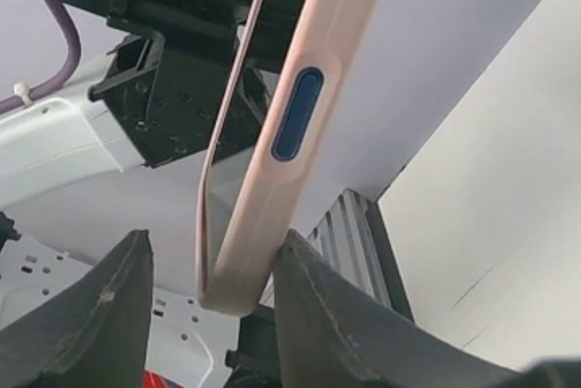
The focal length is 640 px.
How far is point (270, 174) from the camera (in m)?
0.130
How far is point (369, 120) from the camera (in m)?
0.751
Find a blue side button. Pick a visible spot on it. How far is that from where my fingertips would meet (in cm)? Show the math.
Where the fingertips would meet: pixel (211, 242), depth ≈ 14.9 cm
Blue side button: pixel (307, 86), depth ≈ 12.2 cm
Forward = object depth - fingertip depth = 12.2 - 14.9 = -2.7 cm
Right of the fingertips ≈ 1.9 cm
Down from the fingertips ≈ -3.3 cm
Total distance = √(forward² + right² + down²) = √((-2.7)² + 1.9² + (-3.3)²) = 4.7 cm
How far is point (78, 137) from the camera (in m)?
0.358
